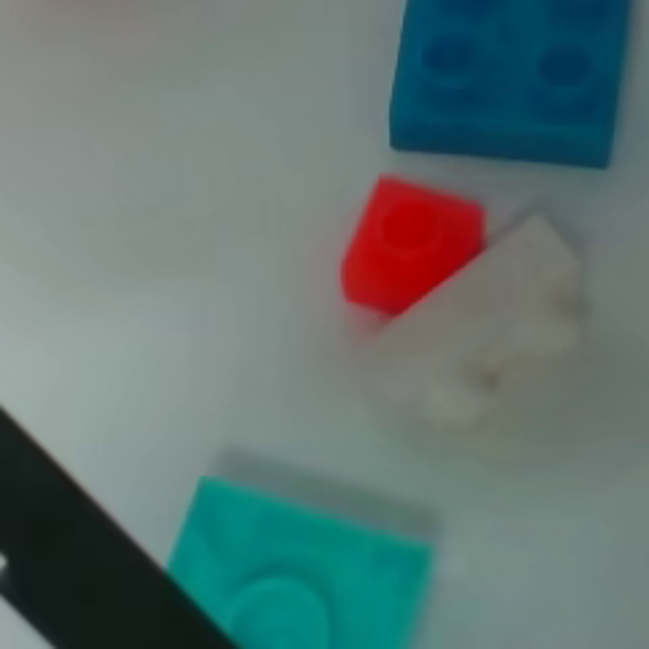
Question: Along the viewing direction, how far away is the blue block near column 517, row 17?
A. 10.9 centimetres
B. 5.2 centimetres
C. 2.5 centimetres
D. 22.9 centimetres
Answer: D

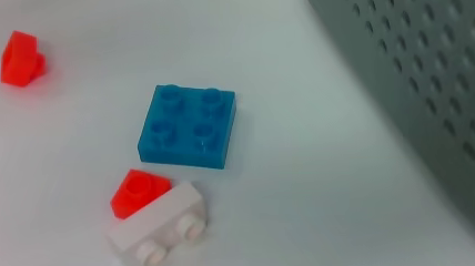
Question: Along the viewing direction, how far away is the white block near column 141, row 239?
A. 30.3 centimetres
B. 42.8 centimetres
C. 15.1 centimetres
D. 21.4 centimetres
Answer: D

